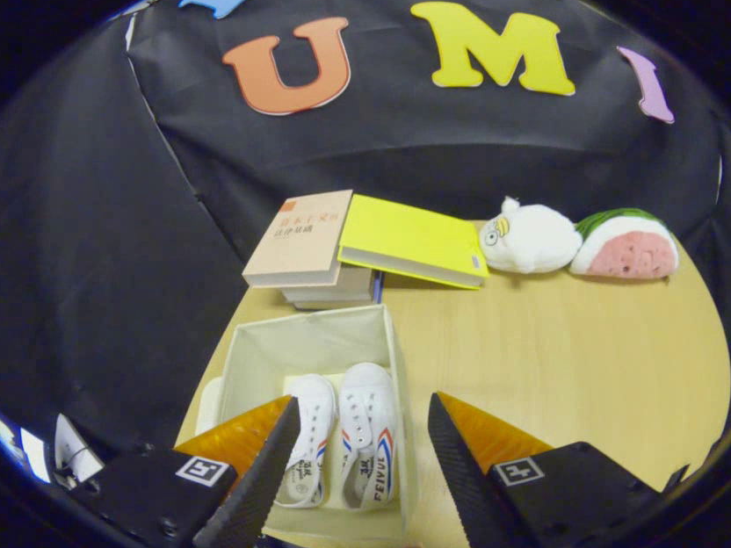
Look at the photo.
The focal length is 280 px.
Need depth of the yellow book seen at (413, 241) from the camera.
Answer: 18.6 in or so.
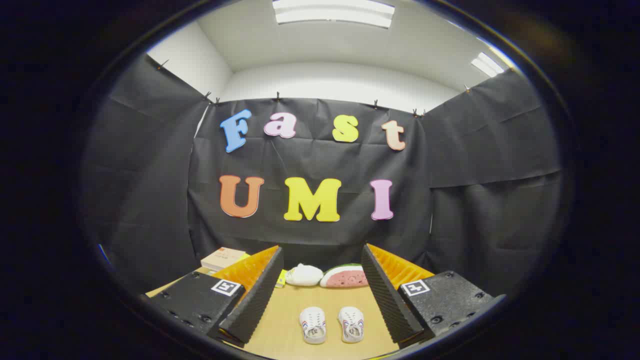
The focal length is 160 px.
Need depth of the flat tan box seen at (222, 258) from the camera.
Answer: 22.5 in or so.
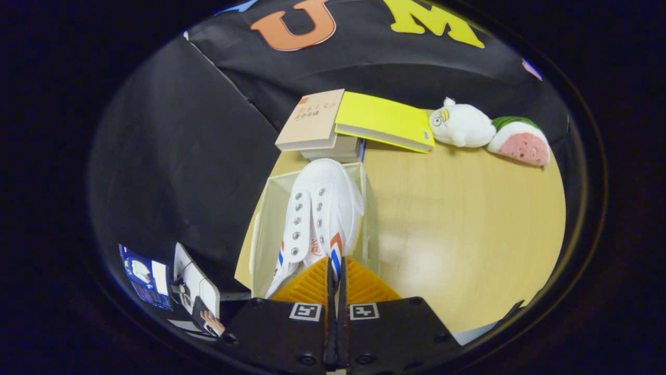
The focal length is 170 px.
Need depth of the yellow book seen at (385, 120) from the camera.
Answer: 14.8 in or so.
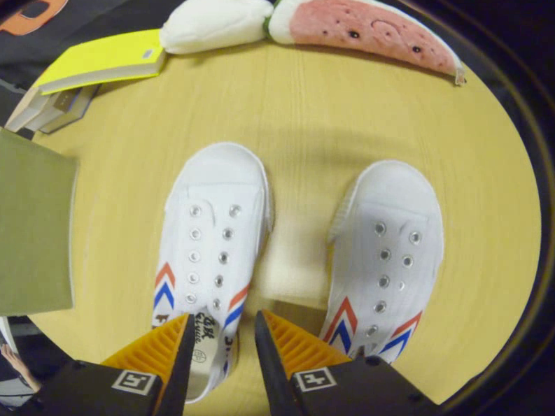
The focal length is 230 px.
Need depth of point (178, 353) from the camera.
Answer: 3.1 in or so.
